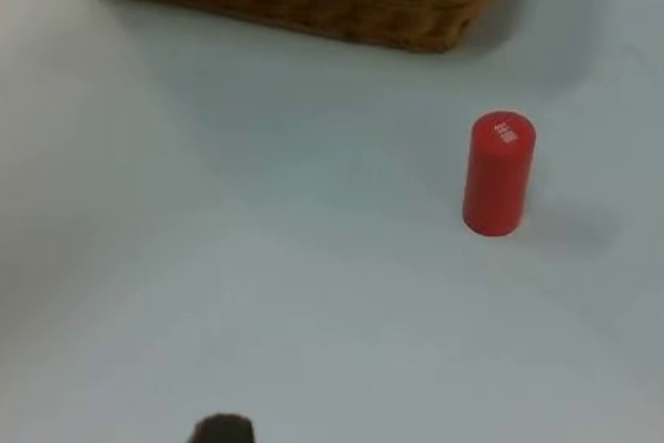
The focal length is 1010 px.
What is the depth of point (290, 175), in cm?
53.3
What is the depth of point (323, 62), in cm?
59.0
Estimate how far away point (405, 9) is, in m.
0.551
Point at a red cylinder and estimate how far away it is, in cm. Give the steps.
Location: (503, 134)
Endpoints: (469, 170), (528, 177)
Apparent size = √((528 - 469)² + (177 - 170)²) = 59 px
True size ≈ 2.7 cm
Distance = focal length × true size / apparent size = 1010 × 2.7 / 59 = 46.2 cm
